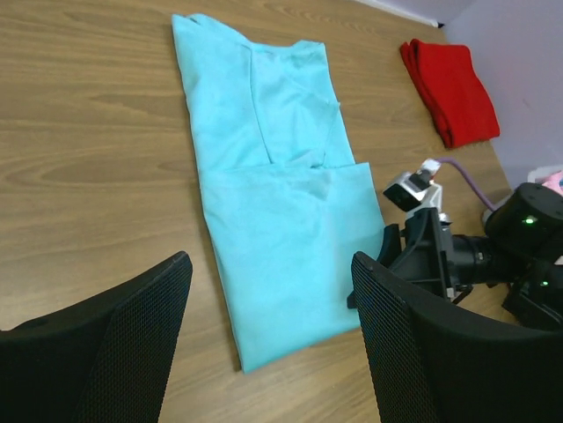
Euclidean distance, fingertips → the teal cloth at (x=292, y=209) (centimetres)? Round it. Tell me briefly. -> The gap from the gripper tips to the teal cloth at (x=292, y=209) is around 24 centimetres.
